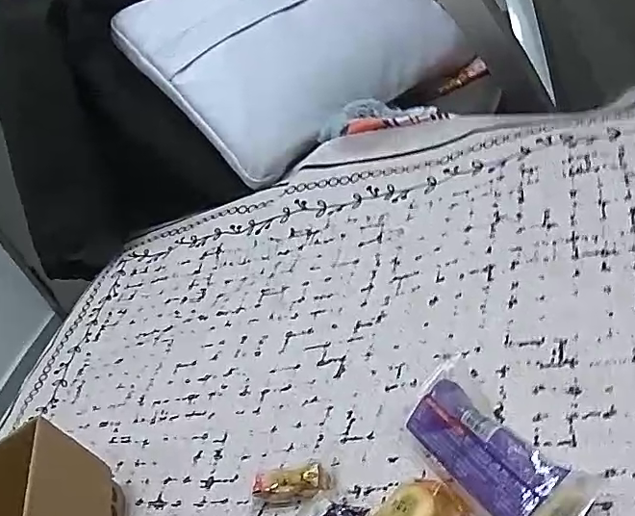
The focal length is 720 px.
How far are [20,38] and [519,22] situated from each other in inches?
25.61

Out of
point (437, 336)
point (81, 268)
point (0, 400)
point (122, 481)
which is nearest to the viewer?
point (437, 336)

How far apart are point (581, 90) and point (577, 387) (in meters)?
0.78

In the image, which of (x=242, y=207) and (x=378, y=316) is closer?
(x=378, y=316)

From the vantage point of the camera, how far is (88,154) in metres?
0.79

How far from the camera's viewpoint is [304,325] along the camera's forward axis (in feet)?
1.87

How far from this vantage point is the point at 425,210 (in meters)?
0.62

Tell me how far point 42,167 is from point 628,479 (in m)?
0.71

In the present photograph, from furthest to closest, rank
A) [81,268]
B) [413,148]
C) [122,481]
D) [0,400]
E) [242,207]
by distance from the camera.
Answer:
[0,400] > [81,268] > [242,207] > [413,148] > [122,481]

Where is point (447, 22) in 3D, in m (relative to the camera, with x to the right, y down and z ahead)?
(0.169, -0.313, 0.905)

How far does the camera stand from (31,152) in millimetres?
800

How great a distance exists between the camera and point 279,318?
0.59 metres

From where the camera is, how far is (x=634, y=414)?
357mm

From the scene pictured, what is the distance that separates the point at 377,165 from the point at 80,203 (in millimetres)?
352

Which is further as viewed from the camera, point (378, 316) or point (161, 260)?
point (161, 260)

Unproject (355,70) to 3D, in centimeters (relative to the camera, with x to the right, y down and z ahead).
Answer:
(4.3, -21.8, 81.6)

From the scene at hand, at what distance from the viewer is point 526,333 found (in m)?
0.43

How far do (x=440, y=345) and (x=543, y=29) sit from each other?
706 millimetres

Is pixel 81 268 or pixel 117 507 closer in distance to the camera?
pixel 117 507

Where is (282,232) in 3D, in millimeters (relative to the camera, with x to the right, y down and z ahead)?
(-34, -25, 698)

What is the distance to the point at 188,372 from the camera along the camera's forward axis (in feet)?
1.95

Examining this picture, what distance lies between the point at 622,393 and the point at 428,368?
5.10 inches

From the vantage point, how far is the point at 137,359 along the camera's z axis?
0.65 metres
